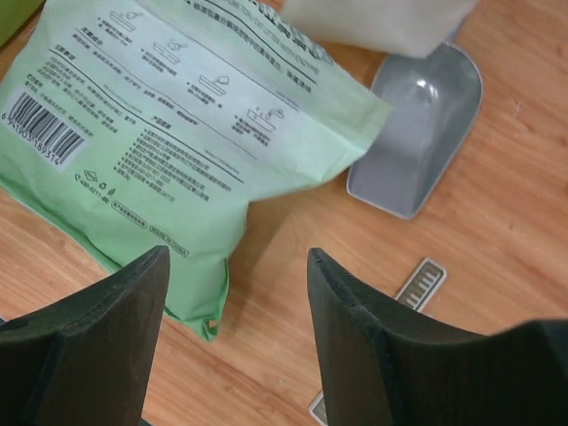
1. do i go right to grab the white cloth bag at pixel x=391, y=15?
Yes.
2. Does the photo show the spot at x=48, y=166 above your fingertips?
Yes.
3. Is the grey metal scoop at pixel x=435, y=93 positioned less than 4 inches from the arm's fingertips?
No.
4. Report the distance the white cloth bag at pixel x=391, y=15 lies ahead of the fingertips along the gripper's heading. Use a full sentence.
The remaining forward travel before the fingers are even with the white cloth bag at pixel x=391, y=15 is 16.7 centimeters.
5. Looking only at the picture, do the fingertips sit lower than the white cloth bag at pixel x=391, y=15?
Yes.
